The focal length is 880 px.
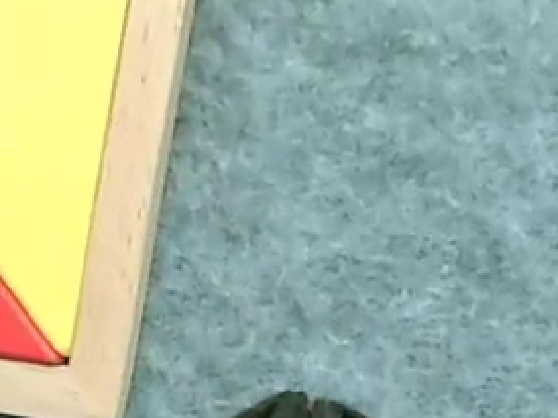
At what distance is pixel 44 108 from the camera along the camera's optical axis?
0.157 metres

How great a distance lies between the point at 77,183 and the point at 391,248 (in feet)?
0.186

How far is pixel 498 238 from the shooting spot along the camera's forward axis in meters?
0.161

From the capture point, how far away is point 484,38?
16.2 cm

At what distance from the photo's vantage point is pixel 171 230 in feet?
0.543

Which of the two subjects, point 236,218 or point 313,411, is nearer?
point 313,411

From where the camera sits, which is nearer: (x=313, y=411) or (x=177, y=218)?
(x=313, y=411)

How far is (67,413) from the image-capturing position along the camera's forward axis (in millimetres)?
156

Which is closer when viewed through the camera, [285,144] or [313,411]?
[313,411]

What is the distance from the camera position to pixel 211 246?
0.540ft

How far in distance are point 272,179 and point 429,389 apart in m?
0.049

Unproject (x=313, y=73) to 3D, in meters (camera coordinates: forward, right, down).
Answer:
(0.164, 0.006, -0.025)

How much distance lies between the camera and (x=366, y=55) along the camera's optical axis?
0.537ft

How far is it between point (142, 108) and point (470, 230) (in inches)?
2.46

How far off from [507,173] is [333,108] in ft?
0.113

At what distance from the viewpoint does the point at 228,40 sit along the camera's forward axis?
16.5 cm

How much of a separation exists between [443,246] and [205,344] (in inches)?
1.87

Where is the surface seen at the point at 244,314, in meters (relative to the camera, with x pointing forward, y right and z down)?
(0.164, -0.006, 0.020)

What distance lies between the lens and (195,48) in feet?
0.544

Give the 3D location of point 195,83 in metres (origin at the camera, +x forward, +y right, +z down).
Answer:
(0.165, -0.015, -0.023)
